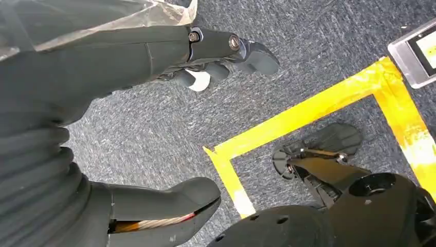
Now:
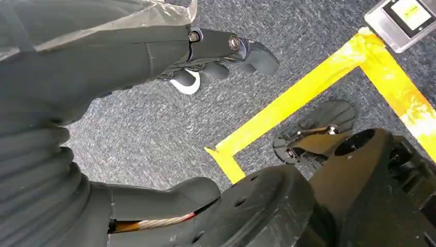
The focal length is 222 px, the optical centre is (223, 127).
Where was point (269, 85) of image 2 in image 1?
[279, 97]
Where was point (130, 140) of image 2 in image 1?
[128, 125]
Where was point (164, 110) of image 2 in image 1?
[167, 102]
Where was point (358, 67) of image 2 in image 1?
[372, 94]
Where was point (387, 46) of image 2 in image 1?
[405, 80]
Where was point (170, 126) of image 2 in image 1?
[171, 119]
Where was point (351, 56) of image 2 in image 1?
[367, 83]
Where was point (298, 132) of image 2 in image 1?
[301, 149]
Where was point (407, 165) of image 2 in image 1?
[427, 223]
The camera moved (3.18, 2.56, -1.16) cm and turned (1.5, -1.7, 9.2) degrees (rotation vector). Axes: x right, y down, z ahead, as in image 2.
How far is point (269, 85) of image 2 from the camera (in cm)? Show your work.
In image 1: (279, 97)
Lens distortion: small
With the camera's turn undone = (279, 97) rotated by (-1.5, 1.7, -9.2) degrees = (281, 94)
Shift in x = 281 - 269 = 12 px
Pixels from centre = 281 - 223 = 58 px
Depth = (focal length · move right - pixels from centre · move ahead) / shift = (222 · 3.18 - 58 · (-1.16)) / 12 = (705.96 - (-67.28)) / 12 = 773.24 / 12 = 64.4 cm
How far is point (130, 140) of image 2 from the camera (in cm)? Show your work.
In image 1: (128, 125)
Lens distortion: small
With the camera's turn undone = (128, 125) rotated by (-1.5, 1.7, -9.2) degrees = (137, 145)
Shift in x = 137 - 130 = 7 px, too small to triangulate
Depth by eye ≈ 93.6 cm
